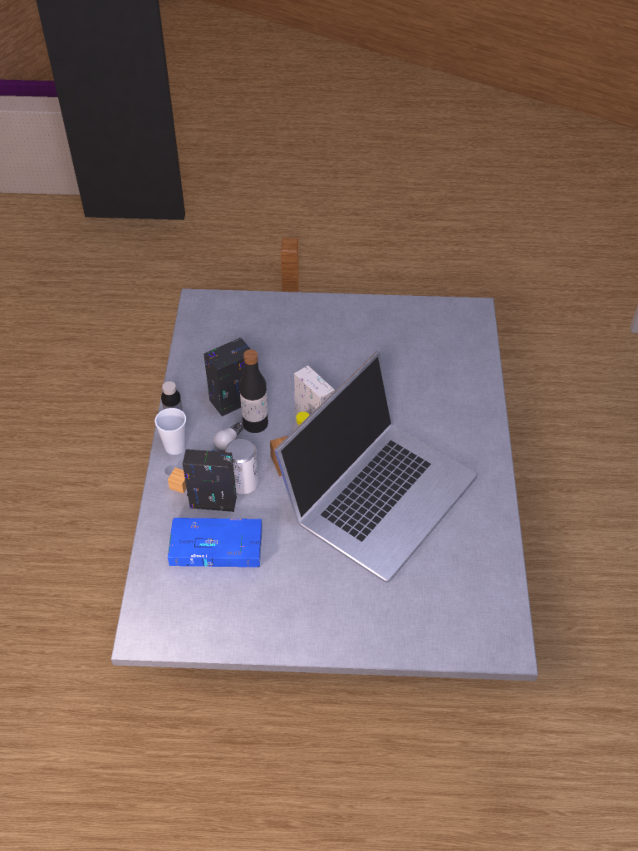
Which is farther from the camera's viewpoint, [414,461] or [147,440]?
[147,440]

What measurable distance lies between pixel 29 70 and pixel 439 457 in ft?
10.645

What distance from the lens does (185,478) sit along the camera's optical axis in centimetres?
198.4

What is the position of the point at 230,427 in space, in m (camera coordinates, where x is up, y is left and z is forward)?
(-0.005, 0.203, 2.176)

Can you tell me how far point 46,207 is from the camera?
12.857 feet

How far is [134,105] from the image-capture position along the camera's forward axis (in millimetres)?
3472

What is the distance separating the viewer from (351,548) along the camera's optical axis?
6.534ft

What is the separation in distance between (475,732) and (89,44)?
101.41 inches

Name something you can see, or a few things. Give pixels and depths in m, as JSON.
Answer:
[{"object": "box", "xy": [215, 542], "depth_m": 1.973}, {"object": "bottle", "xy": [253, 395], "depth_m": 2.104}]

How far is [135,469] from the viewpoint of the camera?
306.0 centimetres

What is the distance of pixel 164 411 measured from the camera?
6.968 ft

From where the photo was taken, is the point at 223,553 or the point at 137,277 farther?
the point at 137,277

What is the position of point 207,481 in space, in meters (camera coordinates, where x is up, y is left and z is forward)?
(-0.117, 0.234, 1.986)

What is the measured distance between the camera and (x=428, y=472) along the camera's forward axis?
212.1 cm

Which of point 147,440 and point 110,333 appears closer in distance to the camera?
point 147,440

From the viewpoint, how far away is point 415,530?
202.2 centimetres

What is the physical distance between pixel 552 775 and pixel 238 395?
49.99 inches

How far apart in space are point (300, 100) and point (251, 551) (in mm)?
3058
